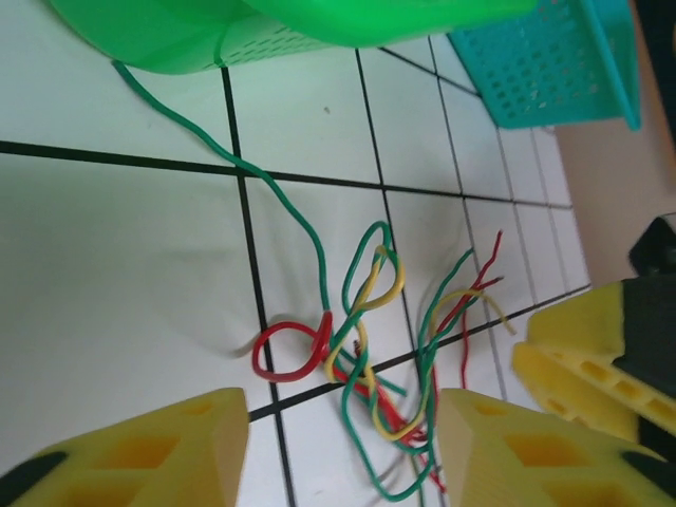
What's the image-vertical offset of the green basket at (158, 36) from the gripper's line in the wrist camera?
Answer: Up: 76mm.
To grab the green basket at (158, 36), do I steer left or right?
Answer: Left.
Where does the teal basket at (555, 66) sit, left or right, with respect to the gripper?
Answer: Right.
Along the tool's pointing axis, how far past the tip is the teal basket at (555, 66)?
Answer: 287mm.
How far above or below the gripper's pointing line is the teal basket at (555, 66) in the wrist camera image?
Answer: Up: 61mm.
